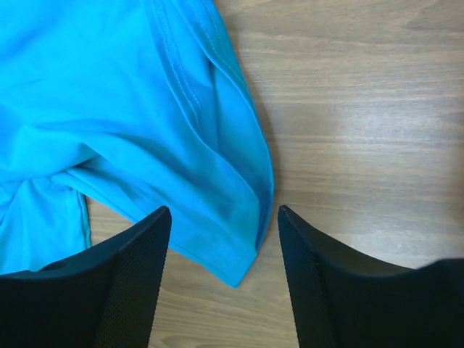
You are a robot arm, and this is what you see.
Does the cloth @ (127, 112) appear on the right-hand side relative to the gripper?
no

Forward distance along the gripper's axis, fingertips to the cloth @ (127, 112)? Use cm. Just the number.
11.9

